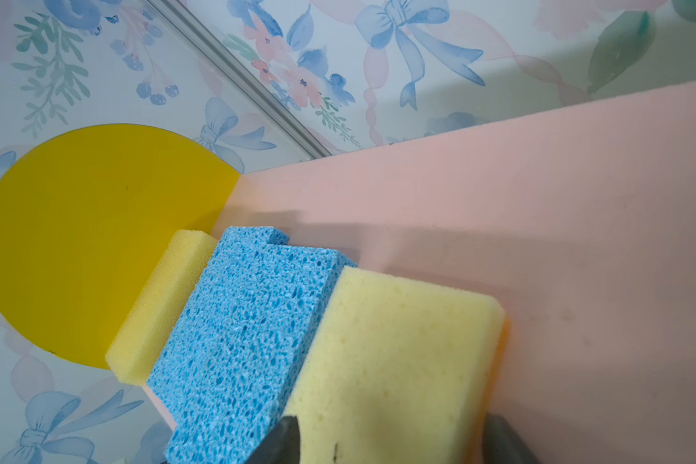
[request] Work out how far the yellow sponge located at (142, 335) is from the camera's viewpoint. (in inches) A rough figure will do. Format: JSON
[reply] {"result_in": 9}
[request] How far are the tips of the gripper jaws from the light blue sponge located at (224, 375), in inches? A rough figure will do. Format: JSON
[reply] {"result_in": 5}
